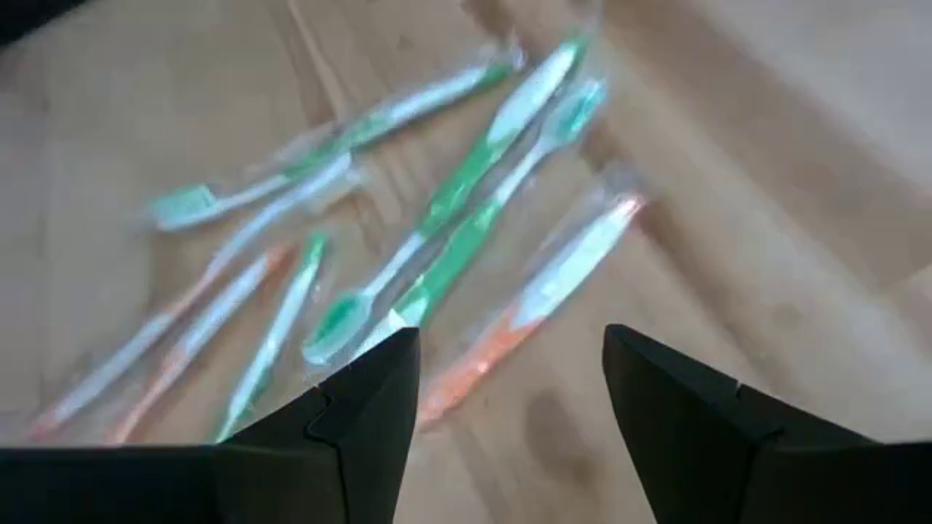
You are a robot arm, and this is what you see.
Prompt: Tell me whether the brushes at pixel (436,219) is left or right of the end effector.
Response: left

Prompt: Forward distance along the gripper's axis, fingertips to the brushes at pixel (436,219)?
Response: 99 millimeters

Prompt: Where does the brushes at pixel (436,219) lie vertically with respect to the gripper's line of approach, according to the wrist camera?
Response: up 2 millimeters

